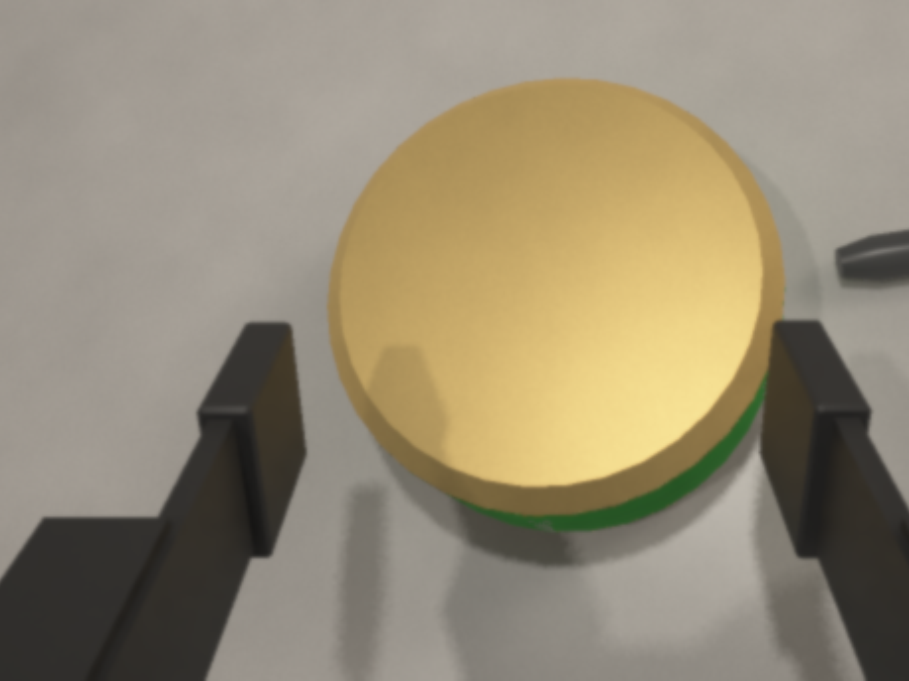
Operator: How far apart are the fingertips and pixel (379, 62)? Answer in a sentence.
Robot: The distance from the fingertips to pixel (379, 62) is 12.5 cm.
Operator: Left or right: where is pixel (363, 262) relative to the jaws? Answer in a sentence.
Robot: The side of the gripper that pixel (363, 262) is on is the left.
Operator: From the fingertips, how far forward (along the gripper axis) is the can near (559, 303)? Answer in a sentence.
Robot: In the gripper's forward direction, the gap from the tips to the can near (559, 303) measures 2.9 cm.
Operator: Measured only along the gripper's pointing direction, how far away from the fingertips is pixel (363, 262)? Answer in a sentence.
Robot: To be level with pixel (363, 262), the gripper must still advance 4.1 cm.
